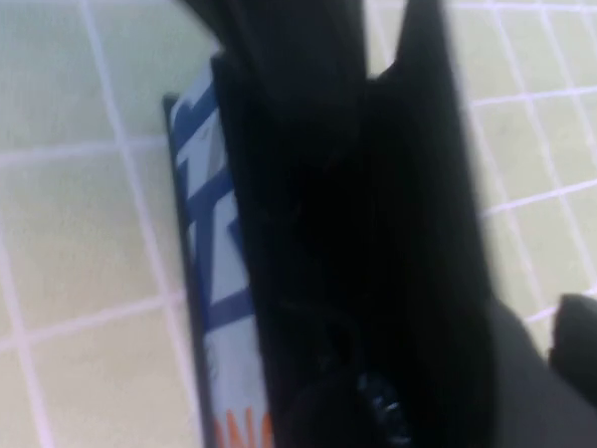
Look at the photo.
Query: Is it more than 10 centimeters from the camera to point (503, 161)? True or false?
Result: true
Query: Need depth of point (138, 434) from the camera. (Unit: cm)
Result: 16.7
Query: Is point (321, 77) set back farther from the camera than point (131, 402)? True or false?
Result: false
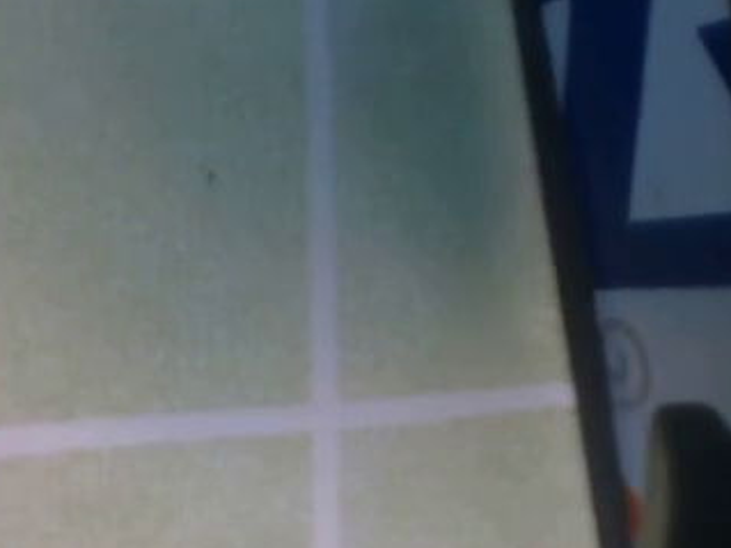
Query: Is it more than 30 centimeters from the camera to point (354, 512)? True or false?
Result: false
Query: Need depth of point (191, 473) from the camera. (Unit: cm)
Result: 13.9
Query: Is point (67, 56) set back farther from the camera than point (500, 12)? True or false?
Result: false
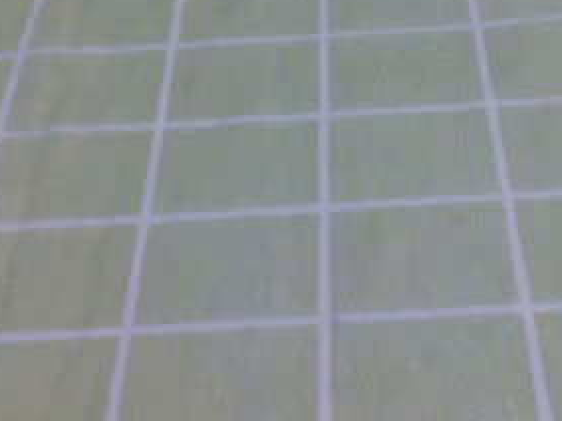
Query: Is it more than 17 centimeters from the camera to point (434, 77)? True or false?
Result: true
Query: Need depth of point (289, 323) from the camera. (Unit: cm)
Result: 30.6
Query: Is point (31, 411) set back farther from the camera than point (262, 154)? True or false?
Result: false
